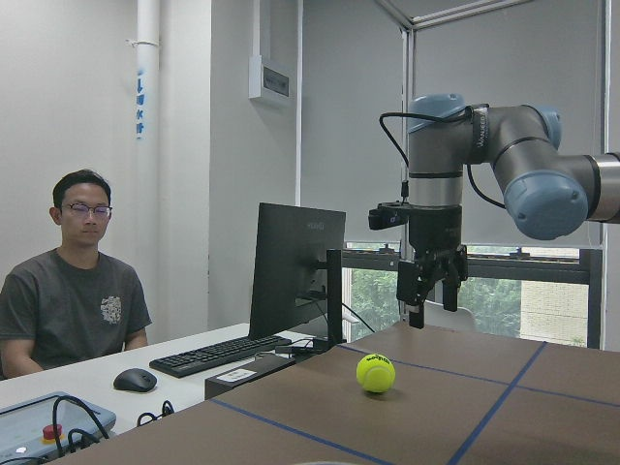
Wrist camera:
Depth estimate for the surface at 454,434, please. [m] It's 0.65 m away.
Which is nearer to the camera, would you say: the surface at 132,72 or the surface at 72,271? The closer one is the surface at 72,271.
Which would the camera see as farther away: the surface at 152,278 or the surface at 223,420? The surface at 152,278 sits farther back.
Depth reading at the surface at 451,171? [m] It's roughly 0.62 m from the lens.
Length of the straight line joining the surface at 451,171 and the surface at 72,271? [m] It comes to 1.35 m.
Report the depth value at the surface at 66,279. [m] Approximately 1.49 m.
